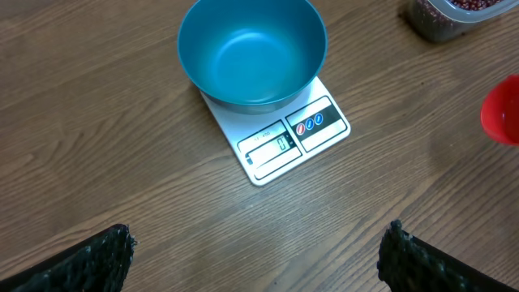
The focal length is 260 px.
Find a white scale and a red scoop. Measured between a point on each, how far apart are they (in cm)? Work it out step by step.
White scale: pixel (293, 139), depth ≈ 34.5 cm
Red scoop: pixel (501, 109), depth ≈ 24.9 cm
Offset in the image plane ≈ 19.0 cm
Depth offset = 34.5 - 24.9 = 9.6 cm
Total distance = √(offset in the image plane² + depth offset²) = √(19.0² + 9.6²) = 21.3 cm
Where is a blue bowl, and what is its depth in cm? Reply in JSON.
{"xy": [252, 53], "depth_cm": 35.9}
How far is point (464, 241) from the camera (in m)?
0.324
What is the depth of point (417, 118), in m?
0.375
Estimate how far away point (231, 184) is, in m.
0.344
